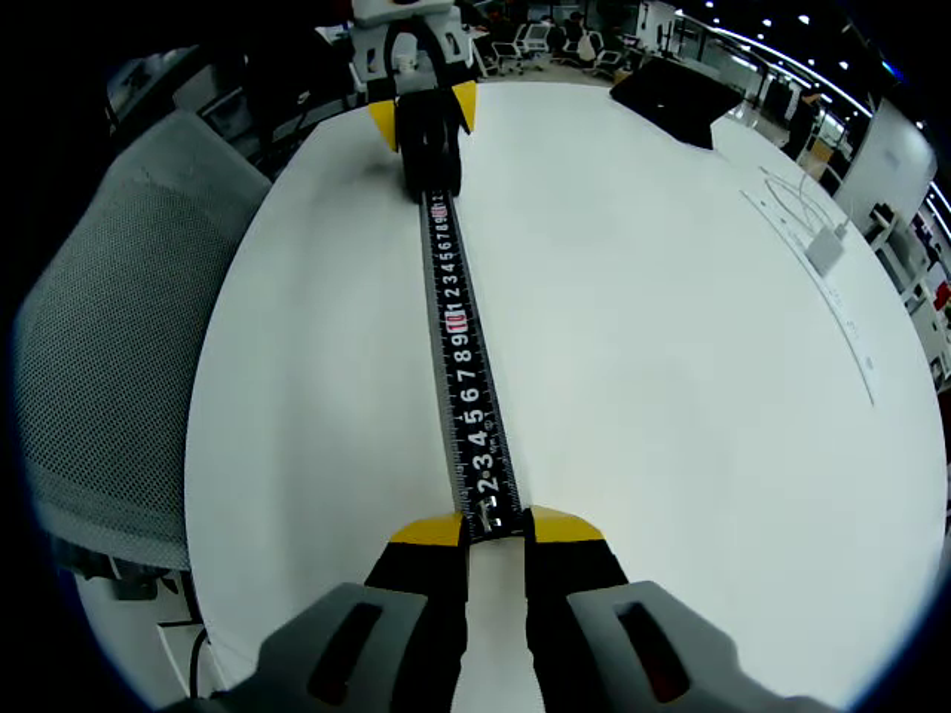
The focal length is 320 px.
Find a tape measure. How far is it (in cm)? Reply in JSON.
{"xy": [473, 431], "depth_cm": 13.2}
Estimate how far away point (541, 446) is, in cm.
14.0
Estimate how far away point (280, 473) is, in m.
0.135
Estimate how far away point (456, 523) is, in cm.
9.1
